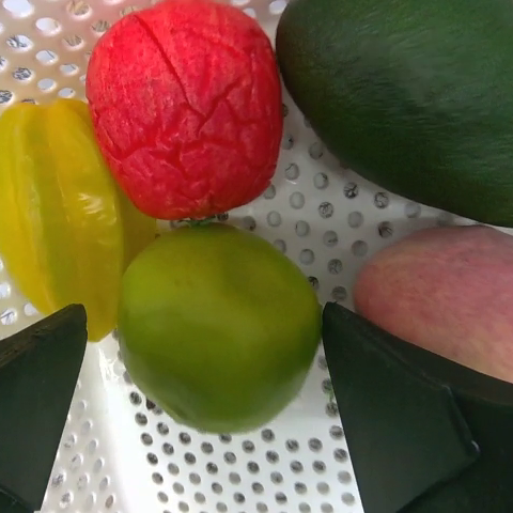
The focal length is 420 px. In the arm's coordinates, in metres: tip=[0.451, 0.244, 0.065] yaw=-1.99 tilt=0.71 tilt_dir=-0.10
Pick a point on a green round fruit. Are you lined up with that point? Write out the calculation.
Green round fruit: pixel (220, 323)
Where the gripper would land if lowered straight down: (203, 315)
Gap right in the image ≈ 0.012 m
Gap up in the image ≈ 0.007 m
Image right, in the arm's axes = (cos(yaw), sin(yaw)) = (cos(-1.99), sin(-1.99)) = (-0.407, -0.913)
Image up, in the arm's axes = (-sin(yaw), cos(yaw)) = (0.913, -0.407)
Move = gap right × image right + gap up × image up = 0.012 × (-0.407, -0.913) + 0.007 × (0.913, -0.407) = (0.002, -0.014) m
Target = tip + move = (0.451, 0.244) + (0.002, -0.014) = (0.453, 0.230) m
Distance to move = √(0.002² + (-0.014)²) = 0.014 m
Lined up (within 0.02 m)? 0.014 < 0.02, so yes
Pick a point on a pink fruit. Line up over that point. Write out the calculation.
Pink fruit: pixel (460, 291)
Where the gripper would land if lowered straight down: (203, 315)
Gap right in the image ≈ 0.076 m
Gap up in the image ≈ 0.019 m
Image right, in the arm's axes = (cos(yaw), sin(yaw)) = (cos(-1.99), sin(-1.99)) = (-0.407, -0.913)
Image up, in the arm's axes = (-sin(yaw), cos(yaw)) = (0.913, -0.407)
Move = gap right × image right + gap up × image up = 0.076 × (-0.407, -0.913) + 0.019 × (0.913, -0.407) = (-0.014, -0.077) m
Target = tip + move = (0.451, 0.244) + (-0.014, -0.077) = (0.437, 0.167) m
Distance to move = √((-0.014)² + (-0.077)²) = 0.078 m
Lined up before moving (within 0.02 m)? 0.078 ≥ 0.02, so no
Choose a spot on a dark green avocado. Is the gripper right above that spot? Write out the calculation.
Dark green avocado: pixel (424, 93)
Where the gripper would land if lowered straight down: (203, 315)
Gap right in the image ≈ 0.063 m
Gap up in the image ≈ 0.068 m
Image right, in the arm's axes = (cos(yaw), sin(yaw)) = (cos(-1.99), sin(-1.99)) = (-0.407, -0.913)
Image up, in the arm's axes = (-sin(yaw), cos(yaw)) = (0.913, -0.407)
Move = gap right × image right + gap up × image up = 0.063 × (-0.407, -0.913) + 0.068 × (0.913, -0.407) = (0.036, -0.085) m
Target = tip + move = (0.451, 0.244) + (0.036, -0.085) = (0.487, 0.159) m
Distance to move = √(0.036² + (-0.085)²) = 0.092 m
Lined up (within 0.02 m)? 0.092 ≥ 0.02, so no
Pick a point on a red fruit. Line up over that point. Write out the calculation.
Red fruit: pixel (184, 86)
Where the gripper would land if lowered straight down: (203, 315)
Gap right in the image ≈ 0.002 m
Gap up in the image ≈ 0.072 m
Image right, in the arm's axes = (cos(yaw), sin(yaw)) = (cos(-1.99), sin(-1.99)) = (-0.407, -0.913)
Image up, in the arm's axes = (-sin(yaw), cos(yaw)) = (0.913, -0.407)
Move = gap right × image right + gap up × image up = 0.002 × (-0.407, -0.913) + 0.072 × (0.913, -0.407) = (0.065, -0.031) m
Target = tip + move = (0.451, 0.244) + (0.065, -0.031) = (0.516, 0.213) m
Distance to move = √(0.065² + (-0.031)²) = 0.072 m
Lined up before moving (within 0.02 m)? 0.072 ≥ 0.02, so no
